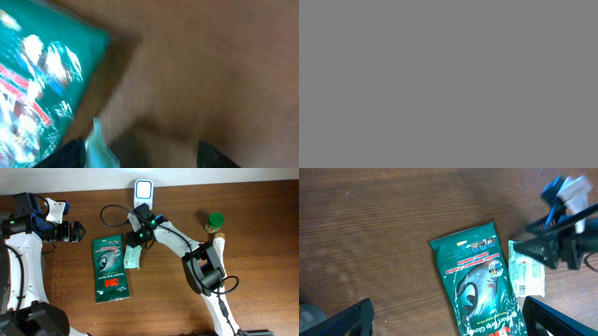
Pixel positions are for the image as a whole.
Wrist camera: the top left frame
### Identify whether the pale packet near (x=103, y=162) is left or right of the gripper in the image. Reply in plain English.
With the gripper as reference, the pale packet near (x=103, y=162) sits to the left.

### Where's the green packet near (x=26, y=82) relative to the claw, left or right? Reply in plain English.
To center on the green packet near (x=26, y=82), the arm must translate left.

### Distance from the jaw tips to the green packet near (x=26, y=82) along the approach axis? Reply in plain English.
The green packet near (x=26, y=82) lies ahead of the gripper tips, along the gripper axis, by 4.2 cm.

